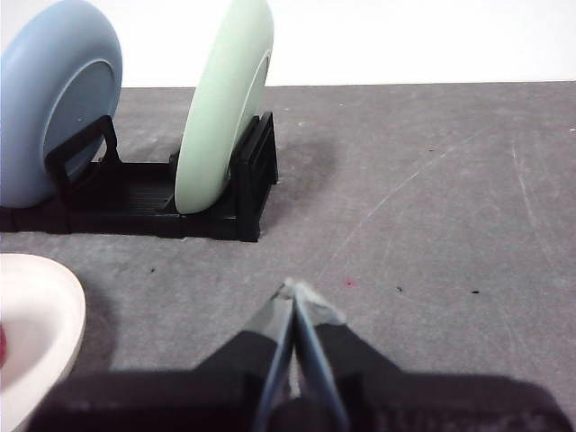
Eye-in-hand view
(1) Guess how far pixel column 79, row 195 is from the lens. (in metres) Format: JSON
Solution: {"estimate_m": 0.391}
(2) Estimate how far from the lens pixel column 444, row 97 is. (in metres) Format: JSON
Solution: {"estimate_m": 0.638}
(3) Given pixel column 357, row 329 and pixel column 4, row 259, return the one closer to the camera. Format: JSON
Solution: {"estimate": "pixel column 357, row 329"}
(4) checking depth order, pixel column 182, row 316 or pixel column 262, row 158 nearer the camera? Format: JSON
Solution: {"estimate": "pixel column 182, row 316"}
